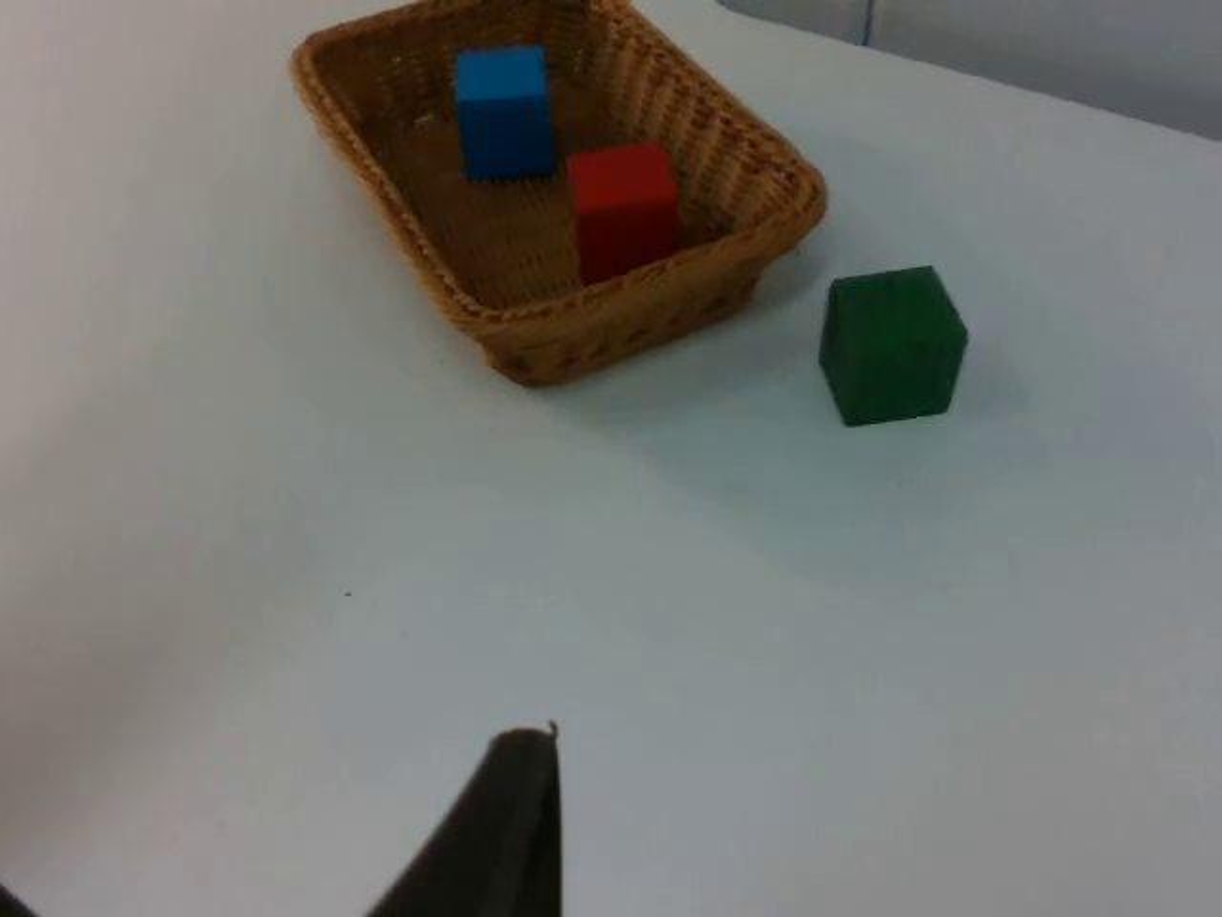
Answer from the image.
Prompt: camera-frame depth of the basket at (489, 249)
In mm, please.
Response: 625

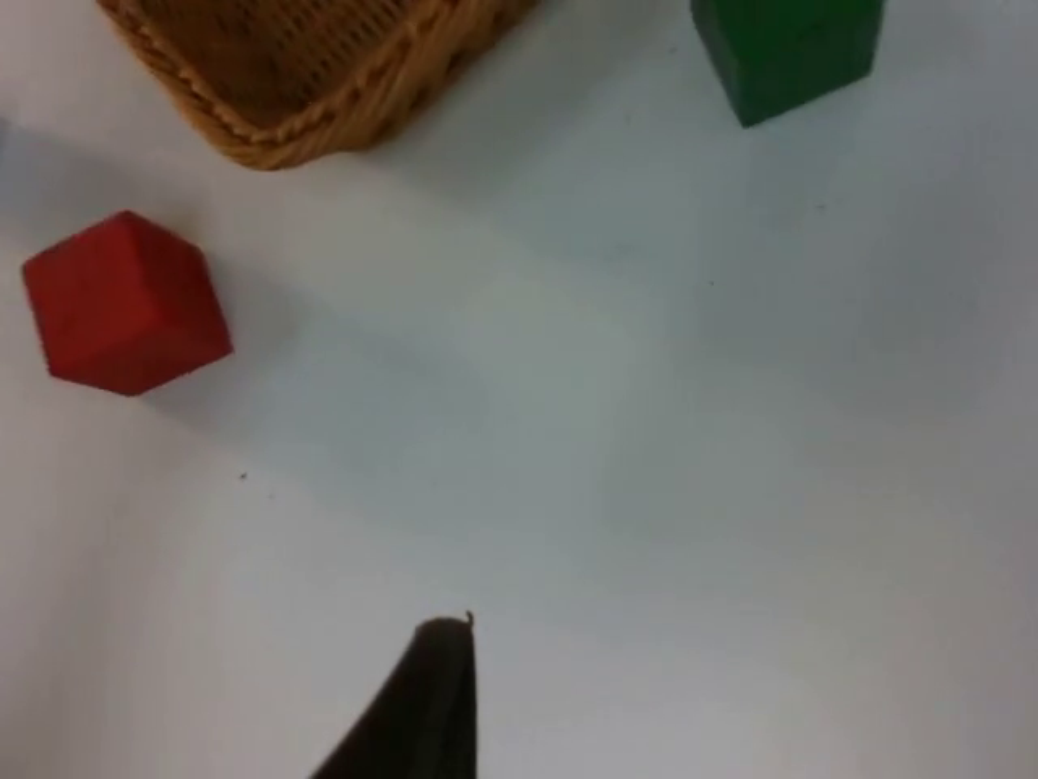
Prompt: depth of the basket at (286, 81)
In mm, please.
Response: 403

